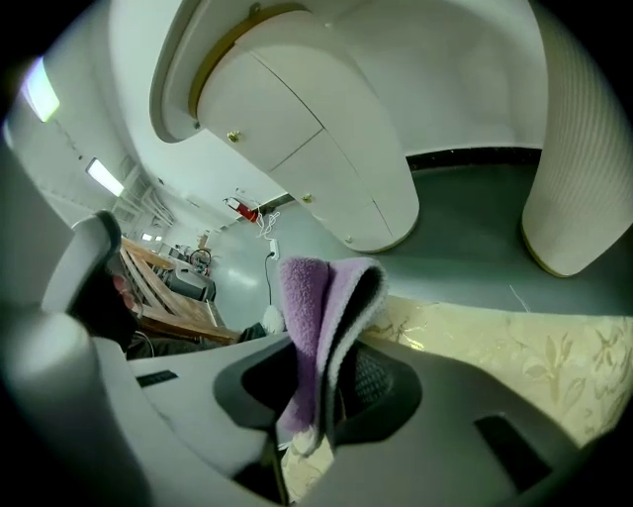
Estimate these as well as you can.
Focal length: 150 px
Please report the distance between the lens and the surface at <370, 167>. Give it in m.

0.313 meters.

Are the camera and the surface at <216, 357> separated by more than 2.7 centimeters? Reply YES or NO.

YES.

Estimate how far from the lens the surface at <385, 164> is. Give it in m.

0.320 meters.

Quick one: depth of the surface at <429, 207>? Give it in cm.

53.2 centimeters.

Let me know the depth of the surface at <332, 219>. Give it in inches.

18.3 inches.

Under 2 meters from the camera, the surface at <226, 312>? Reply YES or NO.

YES.

